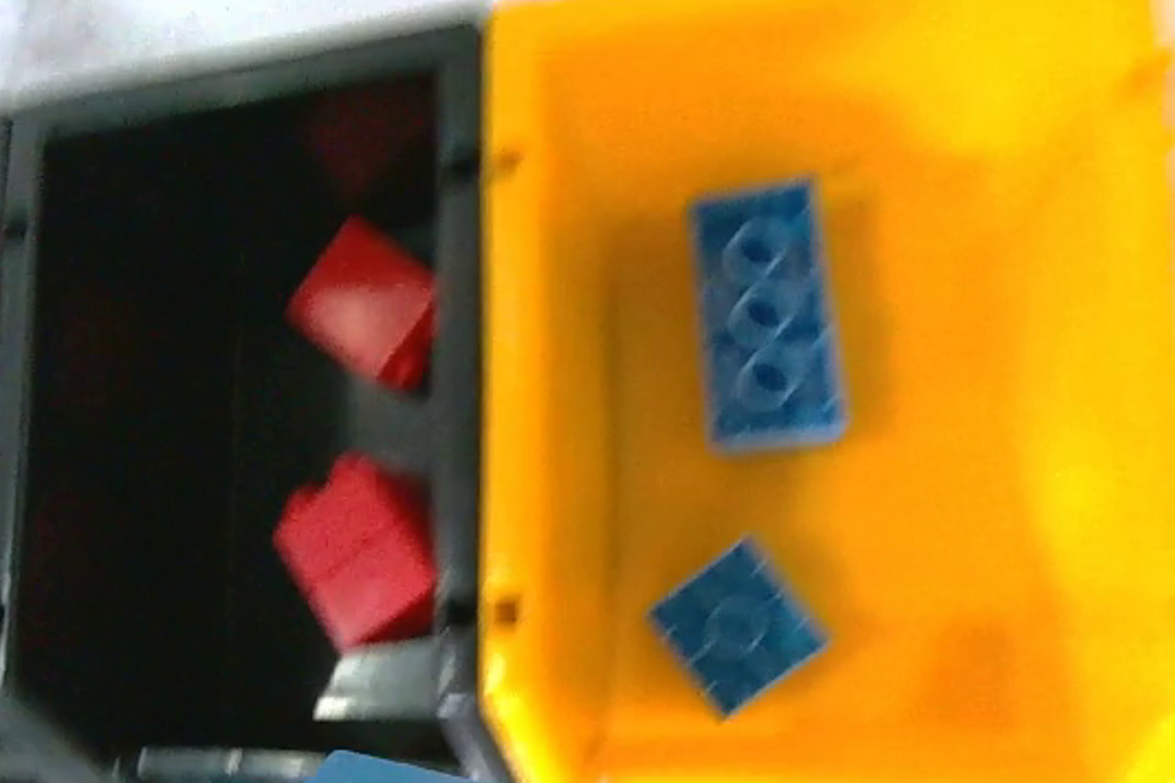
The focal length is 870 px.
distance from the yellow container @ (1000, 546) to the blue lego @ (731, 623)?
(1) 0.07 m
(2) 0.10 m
1
